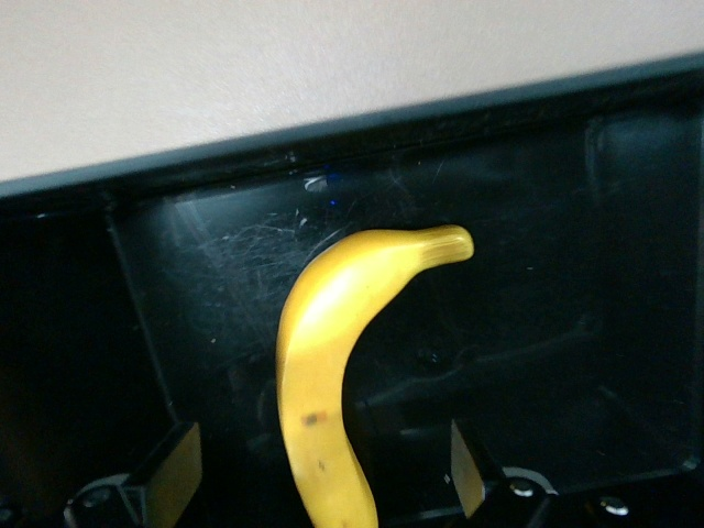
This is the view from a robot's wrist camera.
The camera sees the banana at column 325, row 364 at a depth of 0.192 m.
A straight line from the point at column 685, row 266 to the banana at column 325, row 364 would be 0.202 m long.
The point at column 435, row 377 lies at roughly 0.240 m from the camera.
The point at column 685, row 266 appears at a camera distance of 0.229 m.
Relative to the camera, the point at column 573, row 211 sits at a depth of 0.219 m.
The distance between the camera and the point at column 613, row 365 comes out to 0.242 m.
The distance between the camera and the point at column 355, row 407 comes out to 0.243 m.
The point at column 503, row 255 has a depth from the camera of 0.223 m.
